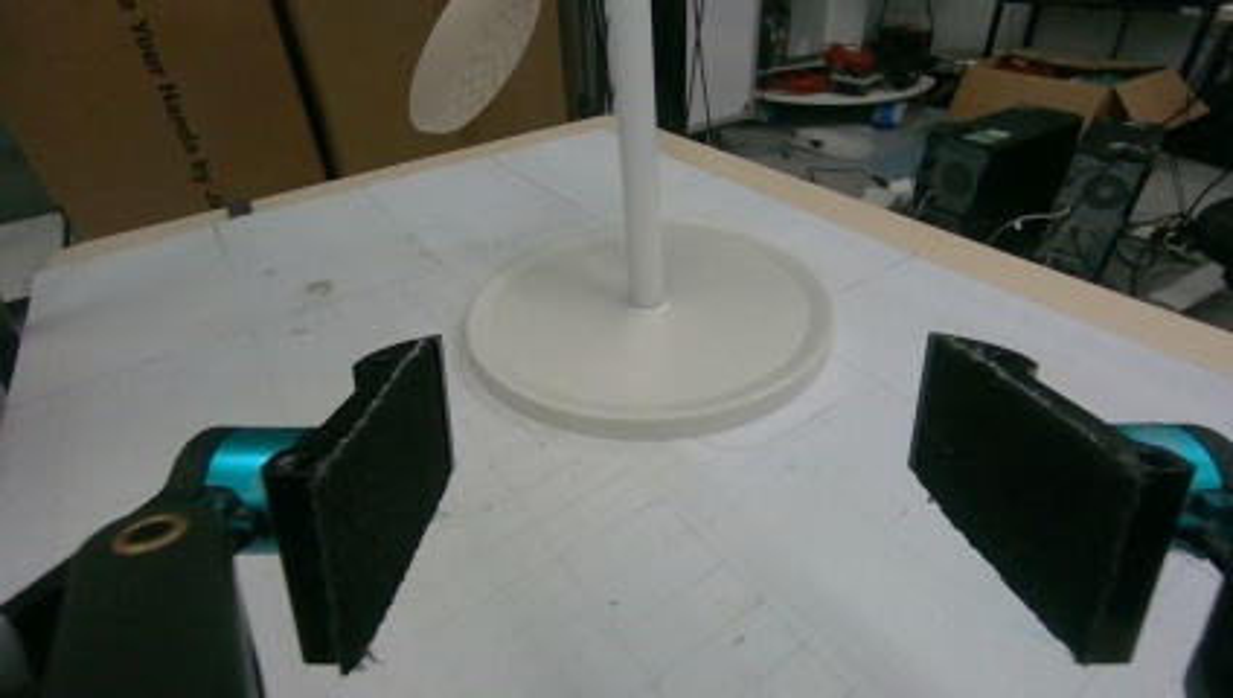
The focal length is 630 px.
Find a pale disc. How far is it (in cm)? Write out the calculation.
Position in the image: (609, 370)
Edges: (466, 333), (830, 333)
Size in the image = 830 - 466 = 364 px
Physical size: about 19.4 cm
Distance = focal length * physical size / size in the image = 630 * 19.4 / 364 = 33.6 cm
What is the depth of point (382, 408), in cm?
7.7
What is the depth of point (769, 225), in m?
0.47
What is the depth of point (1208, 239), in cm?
89.1
